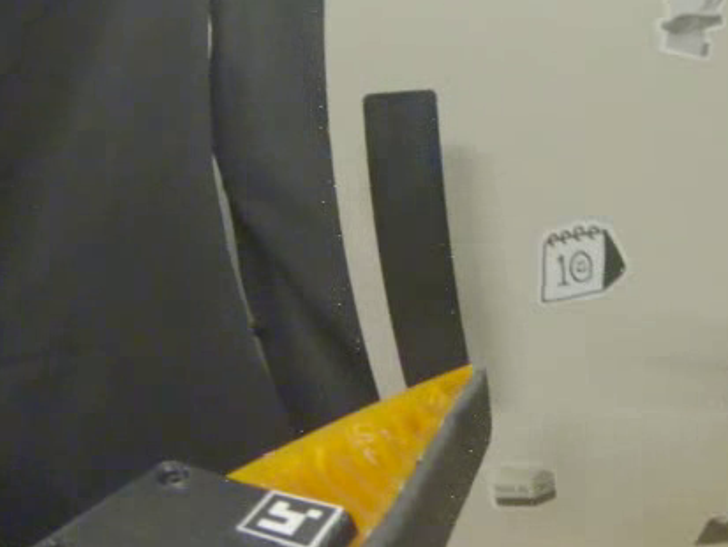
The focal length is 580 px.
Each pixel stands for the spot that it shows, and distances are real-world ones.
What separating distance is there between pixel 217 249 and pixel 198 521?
1149mm

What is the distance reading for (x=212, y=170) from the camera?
1.179 m

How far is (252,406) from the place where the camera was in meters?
1.259

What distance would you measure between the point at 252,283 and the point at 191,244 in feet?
0.552

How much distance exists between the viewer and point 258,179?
45.66 inches

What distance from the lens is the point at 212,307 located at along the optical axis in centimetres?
120.2

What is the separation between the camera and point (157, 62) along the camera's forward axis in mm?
1055

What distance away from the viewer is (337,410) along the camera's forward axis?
1.220 m

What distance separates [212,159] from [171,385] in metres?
0.525

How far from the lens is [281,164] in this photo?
3.687ft

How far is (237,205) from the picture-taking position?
3.963 feet

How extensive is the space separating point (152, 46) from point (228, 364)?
2.412 ft

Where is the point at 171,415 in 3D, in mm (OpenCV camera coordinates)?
(-426, 341, 1136)

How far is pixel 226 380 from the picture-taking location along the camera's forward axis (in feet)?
4.001

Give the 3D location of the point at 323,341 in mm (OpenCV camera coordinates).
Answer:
(-89, 157, 1183)

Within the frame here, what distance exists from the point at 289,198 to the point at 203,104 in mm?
295

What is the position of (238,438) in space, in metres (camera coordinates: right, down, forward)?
(-0.306, 0.415, 1.229)
